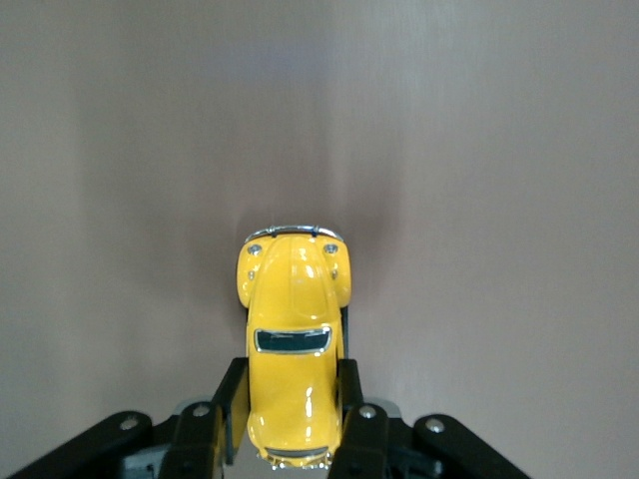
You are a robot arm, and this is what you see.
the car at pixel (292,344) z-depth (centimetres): 14.5
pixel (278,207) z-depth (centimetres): 16.7
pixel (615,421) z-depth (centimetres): 18.5
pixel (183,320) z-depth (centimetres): 17.6
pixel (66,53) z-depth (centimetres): 15.7
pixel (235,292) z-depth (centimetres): 17.4
